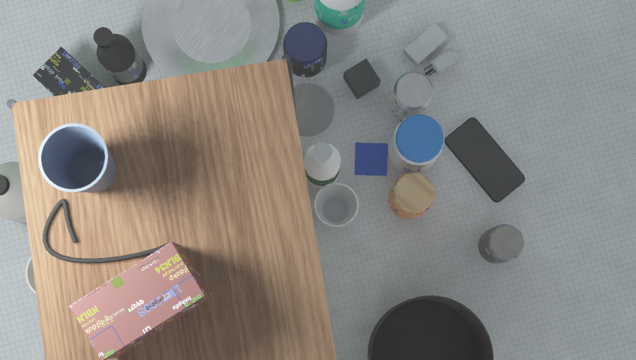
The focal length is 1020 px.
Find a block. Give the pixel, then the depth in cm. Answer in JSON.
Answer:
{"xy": [425, 44], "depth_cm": 179.3}

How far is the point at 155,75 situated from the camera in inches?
71.28

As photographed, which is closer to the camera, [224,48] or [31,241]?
[31,241]

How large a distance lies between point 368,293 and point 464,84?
408 millimetres

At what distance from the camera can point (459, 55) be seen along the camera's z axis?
1816 mm

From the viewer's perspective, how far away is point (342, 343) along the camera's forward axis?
1.752 meters

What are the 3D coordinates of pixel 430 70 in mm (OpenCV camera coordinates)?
(198, -194, 1800)

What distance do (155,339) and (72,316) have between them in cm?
9.5

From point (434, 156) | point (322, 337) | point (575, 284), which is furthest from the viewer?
point (575, 284)

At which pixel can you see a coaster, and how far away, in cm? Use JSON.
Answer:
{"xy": [313, 109], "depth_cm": 179.9}

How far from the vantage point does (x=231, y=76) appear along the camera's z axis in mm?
1157

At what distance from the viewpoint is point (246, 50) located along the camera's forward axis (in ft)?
5.936

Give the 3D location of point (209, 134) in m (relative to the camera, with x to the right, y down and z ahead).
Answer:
(-0.122, -0.051, 1.149)

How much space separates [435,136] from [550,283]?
13.60 inches

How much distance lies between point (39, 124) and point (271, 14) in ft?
2.406

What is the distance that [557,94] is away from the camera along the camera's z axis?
5.930 ft

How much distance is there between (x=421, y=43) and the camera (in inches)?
70.58

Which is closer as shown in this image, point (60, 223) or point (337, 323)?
point (60, 223)

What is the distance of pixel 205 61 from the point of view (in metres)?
1.810
